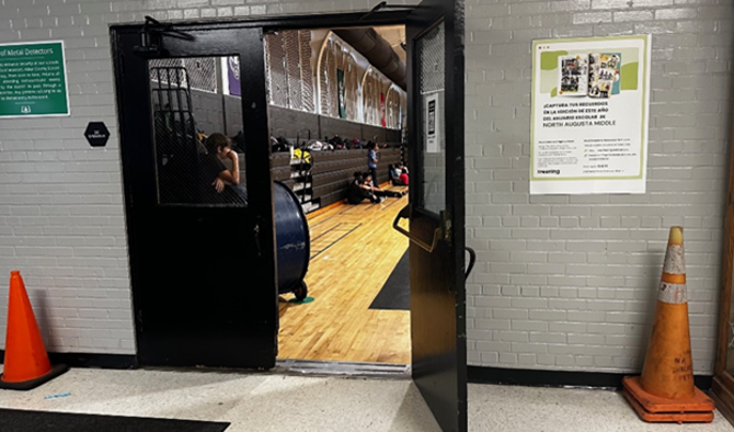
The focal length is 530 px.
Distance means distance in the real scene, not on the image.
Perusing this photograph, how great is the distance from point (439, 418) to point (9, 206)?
3.03 metres

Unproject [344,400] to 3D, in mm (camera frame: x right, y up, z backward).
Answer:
(-128, -1049, -2994)

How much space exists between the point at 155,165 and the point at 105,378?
4.58 feet

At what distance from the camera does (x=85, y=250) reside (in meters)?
3.42

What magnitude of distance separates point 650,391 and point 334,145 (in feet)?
31.5

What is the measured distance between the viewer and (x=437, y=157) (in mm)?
2535

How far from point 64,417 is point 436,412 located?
79.2 inches

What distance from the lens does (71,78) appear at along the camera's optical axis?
3273mm

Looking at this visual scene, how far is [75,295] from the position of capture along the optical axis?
3479mm

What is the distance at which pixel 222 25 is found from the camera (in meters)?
3.12

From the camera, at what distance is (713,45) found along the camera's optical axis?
8.98ft

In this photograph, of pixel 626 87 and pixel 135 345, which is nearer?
pixel 626 87

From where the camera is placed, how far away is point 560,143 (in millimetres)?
2910

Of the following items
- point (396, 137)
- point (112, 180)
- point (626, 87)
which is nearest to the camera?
point (626, 87)

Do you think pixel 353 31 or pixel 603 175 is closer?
pixel 603 175

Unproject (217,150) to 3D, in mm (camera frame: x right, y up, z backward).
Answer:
(-931, 406, -3279)

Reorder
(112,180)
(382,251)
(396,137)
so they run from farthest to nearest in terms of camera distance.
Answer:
1. (396,137)
2. (382,251)
3. (112,180)

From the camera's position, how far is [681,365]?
2.74 metres

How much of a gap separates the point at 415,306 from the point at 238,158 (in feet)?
4.65

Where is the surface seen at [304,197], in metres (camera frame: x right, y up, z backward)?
(-1.17, 0.34, -9.78)

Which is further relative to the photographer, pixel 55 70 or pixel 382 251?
pixel 382 251

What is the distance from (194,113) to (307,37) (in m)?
7.38

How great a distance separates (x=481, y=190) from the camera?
302cm
